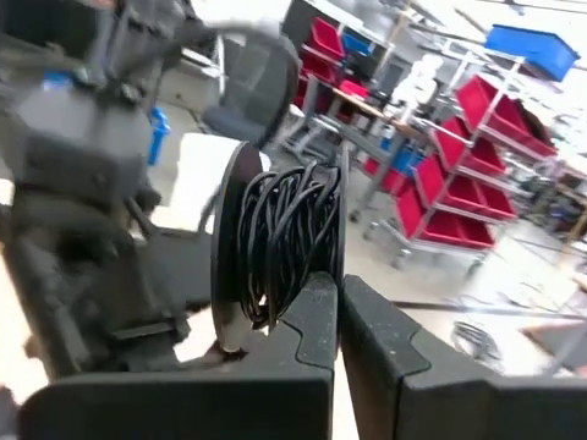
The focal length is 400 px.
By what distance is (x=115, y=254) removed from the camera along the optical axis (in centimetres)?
20.8

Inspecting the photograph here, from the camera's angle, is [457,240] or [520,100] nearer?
[520,100]

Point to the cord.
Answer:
(287, 232)

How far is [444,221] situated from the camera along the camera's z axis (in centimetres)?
336.3

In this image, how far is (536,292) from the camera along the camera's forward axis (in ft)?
13.38

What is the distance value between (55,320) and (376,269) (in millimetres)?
2938

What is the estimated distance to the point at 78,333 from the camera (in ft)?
0.61

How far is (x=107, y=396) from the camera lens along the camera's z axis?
1.37 inches

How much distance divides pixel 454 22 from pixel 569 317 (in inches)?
145.02

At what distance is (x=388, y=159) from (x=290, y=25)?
222.2 cm

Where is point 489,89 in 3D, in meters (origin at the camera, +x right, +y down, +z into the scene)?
(1.448, -0.960, 2.875)

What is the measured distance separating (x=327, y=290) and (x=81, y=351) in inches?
5.73

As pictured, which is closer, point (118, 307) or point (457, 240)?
point (118, 307)

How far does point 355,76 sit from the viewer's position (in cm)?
474.4

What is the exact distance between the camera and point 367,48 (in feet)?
16.66

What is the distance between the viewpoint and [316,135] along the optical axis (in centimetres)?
370.2

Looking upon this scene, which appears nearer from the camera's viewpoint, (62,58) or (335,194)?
(335,194)

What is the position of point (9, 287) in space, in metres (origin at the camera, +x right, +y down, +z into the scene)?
(-0.360, 0.086, 0.503)
